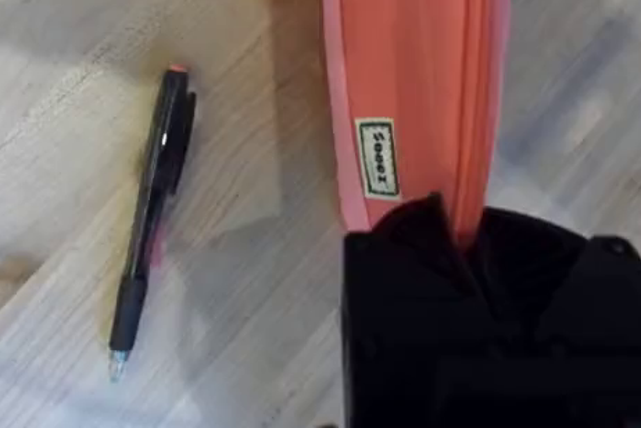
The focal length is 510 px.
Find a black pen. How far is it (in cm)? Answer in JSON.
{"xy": [151, 218], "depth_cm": 22.5}
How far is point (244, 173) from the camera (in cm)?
24.5
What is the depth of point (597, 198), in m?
0.328
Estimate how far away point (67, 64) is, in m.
0.213
